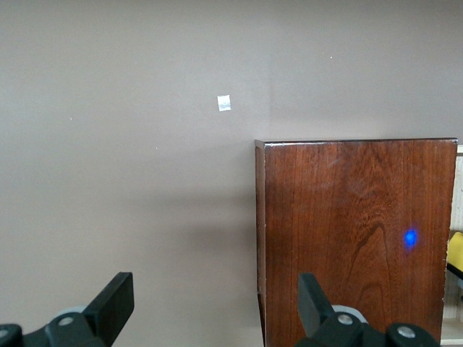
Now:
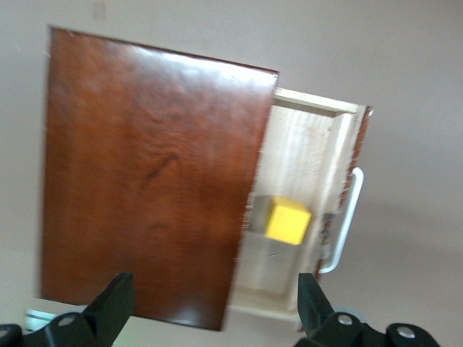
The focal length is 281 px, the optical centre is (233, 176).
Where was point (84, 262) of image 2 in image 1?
hidden
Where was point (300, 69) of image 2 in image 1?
[407, 112]
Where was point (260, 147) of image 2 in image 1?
[451, 201]
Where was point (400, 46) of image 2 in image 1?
out of view
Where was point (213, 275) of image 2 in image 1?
[423, 317]
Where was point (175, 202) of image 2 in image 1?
[383, 261]
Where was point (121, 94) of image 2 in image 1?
[329, 183]
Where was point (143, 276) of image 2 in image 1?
hidden
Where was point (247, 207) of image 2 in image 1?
[447, 252]
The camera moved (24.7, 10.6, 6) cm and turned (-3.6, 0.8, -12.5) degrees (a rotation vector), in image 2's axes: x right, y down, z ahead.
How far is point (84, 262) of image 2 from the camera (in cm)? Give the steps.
Match in image 1: hidden, so can't triangulate
Depth ≈ 36.2 cm
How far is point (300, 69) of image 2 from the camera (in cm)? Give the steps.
Match in image 1: (407, 112)
Lens distortion: small
With the camera's turn undone = (407, 112) rotated by (3.6, -0.8, 12.5) degrees = (415, 133)
Shift in x = 415 - 300 = 115 px
Pixels from centre = 415 - 233 = 182 px
Depth = (focal length · move right - pixels from centre · move ahead) / shift = (281 · 24.7 - 182 · 6) / 115 = (6940.7 - 1092) / 115 = 5848.7 / 115 = 50.9 cm
